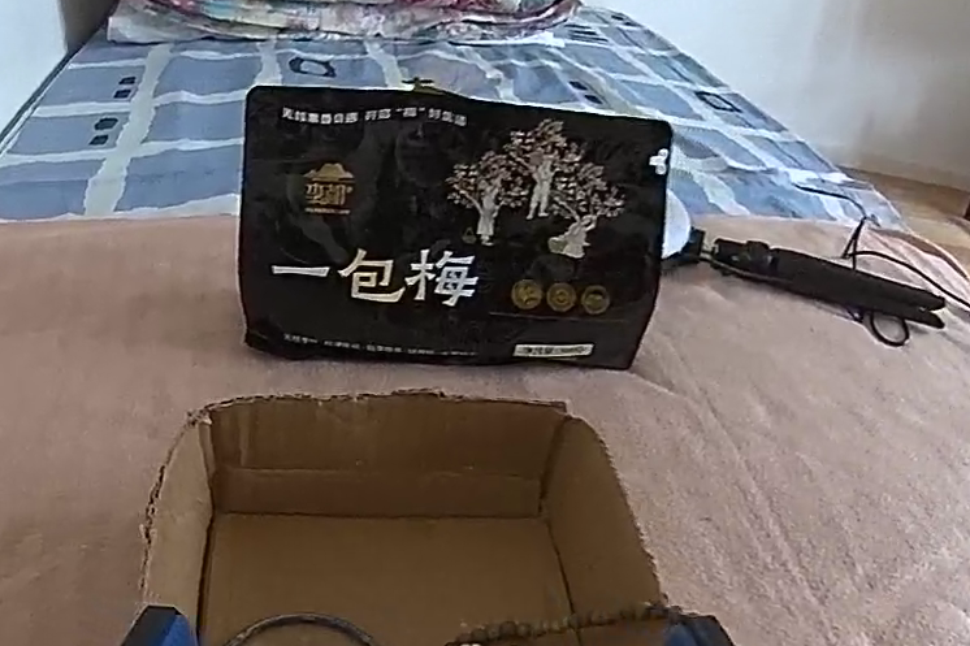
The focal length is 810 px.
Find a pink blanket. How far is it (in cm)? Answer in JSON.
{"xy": [921, 519], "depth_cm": 40.0}
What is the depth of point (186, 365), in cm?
44.2
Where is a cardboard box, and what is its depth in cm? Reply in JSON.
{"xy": [415, 519], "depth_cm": 36.5}
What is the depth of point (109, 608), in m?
0.313
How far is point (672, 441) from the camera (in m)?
0.435
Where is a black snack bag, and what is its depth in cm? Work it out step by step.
Position in the image: (401, 226)
Opposite edges: (241, 217), (662, 235)
Apparent span = sqrt((662 - 241)**2 + (235 - 217)**2) = 421 px
Real span ~ 23.5 cm
Distance from the camera = focal length * real span / apparent span = 810 * 23.5 / 421 = 45.2 cm
